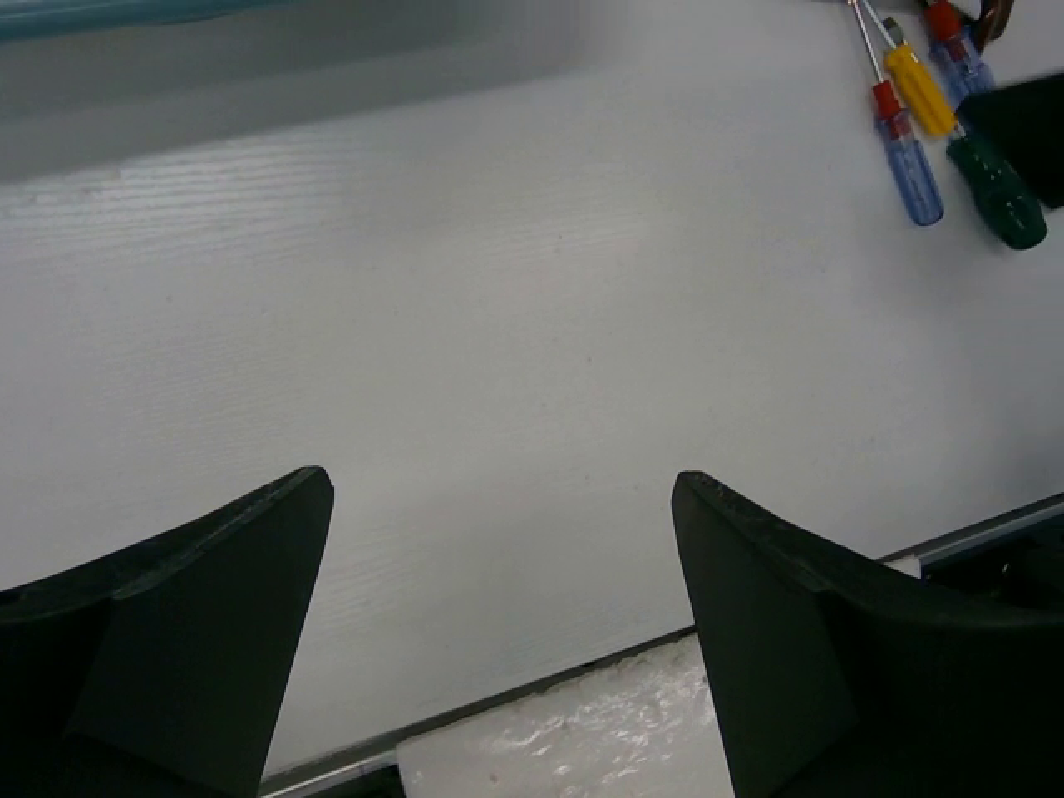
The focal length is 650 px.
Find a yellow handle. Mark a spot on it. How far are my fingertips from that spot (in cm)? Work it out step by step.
Where the fingertips would meet: pixel (501, 483), depth ≈ 14.9 cm
Yellow handle: pixel (918, 87), depth ≈ 43.4 cm
Forward = object depth − fingertip depth = 43.4 − 14.9 = 28.5 cm
Right of the fingertips ≈ 27.1 cm
Down from the fingertips ≈ -23.4 cm
Distance = √(forward² + right² + down²) = √(28.5² + 27.1² + (-23.4)²) = 45.8 cm
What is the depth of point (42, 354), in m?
0.308
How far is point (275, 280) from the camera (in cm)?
33.7
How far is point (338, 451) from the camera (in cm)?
35.6
